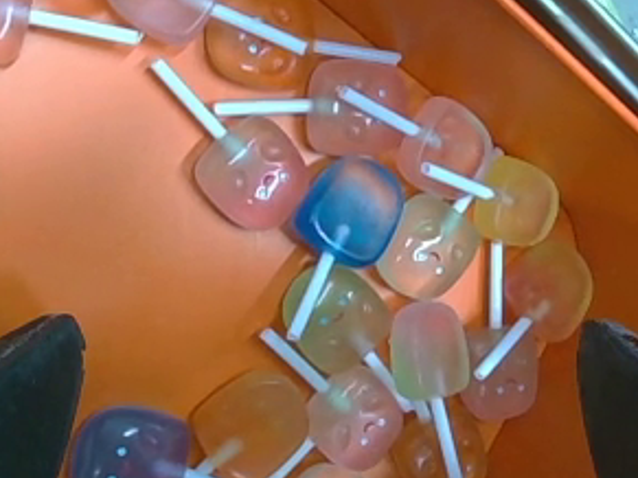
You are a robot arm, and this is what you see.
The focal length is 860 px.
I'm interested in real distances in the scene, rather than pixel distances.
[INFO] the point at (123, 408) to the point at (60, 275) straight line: 29 mm
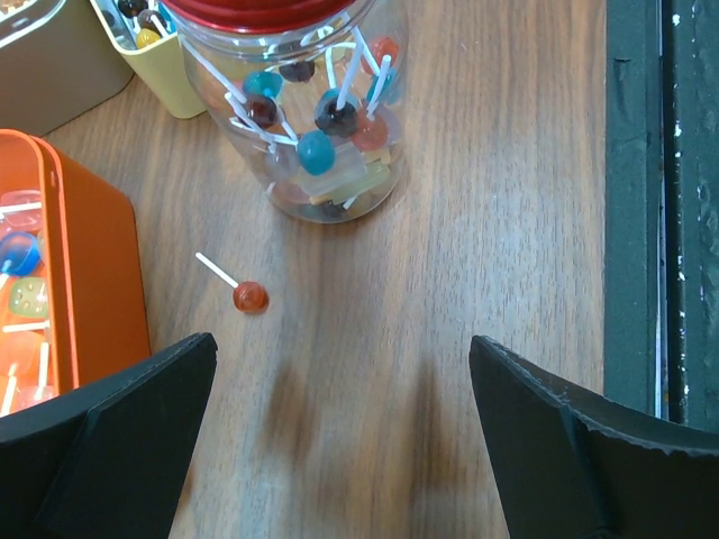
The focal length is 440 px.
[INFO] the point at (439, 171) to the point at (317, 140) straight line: 93 mm
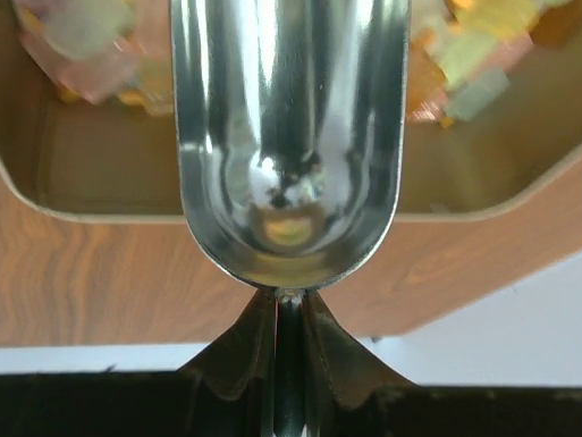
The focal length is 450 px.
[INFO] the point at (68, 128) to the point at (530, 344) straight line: 495 mm
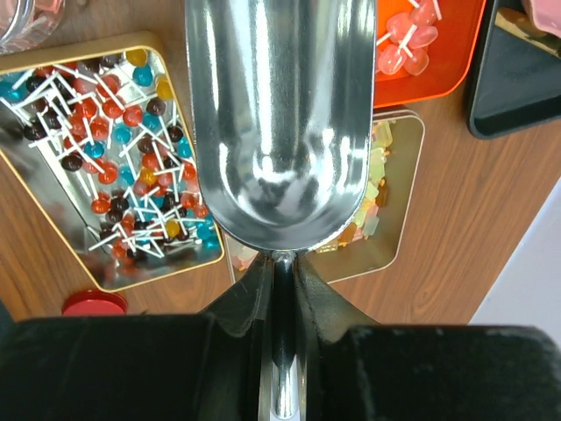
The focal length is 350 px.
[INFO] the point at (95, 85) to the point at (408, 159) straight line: 270 mm
